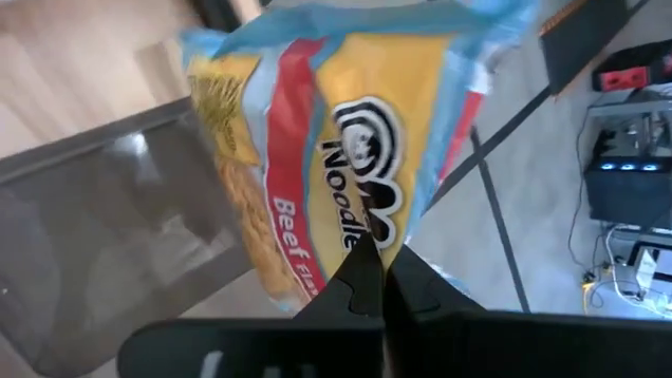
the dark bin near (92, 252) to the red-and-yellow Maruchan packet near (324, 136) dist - 0.18 m
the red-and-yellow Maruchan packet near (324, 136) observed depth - 0.10 m
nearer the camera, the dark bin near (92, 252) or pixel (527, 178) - The dark bin near (92, 252)
